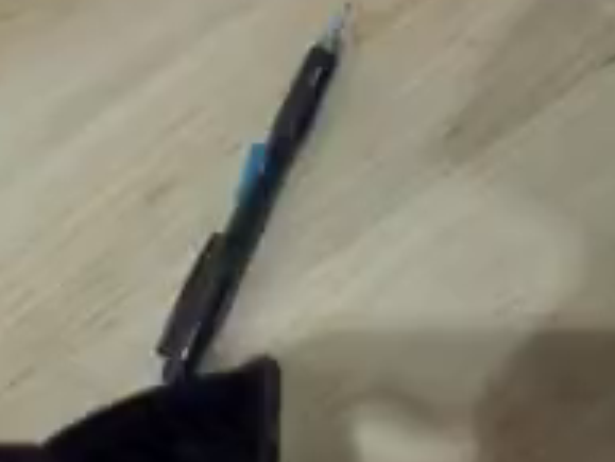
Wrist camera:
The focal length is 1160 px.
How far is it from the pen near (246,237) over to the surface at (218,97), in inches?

2.1

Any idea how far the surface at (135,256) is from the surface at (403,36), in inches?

4.8

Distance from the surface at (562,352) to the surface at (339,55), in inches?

5.1

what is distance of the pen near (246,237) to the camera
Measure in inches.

15.9

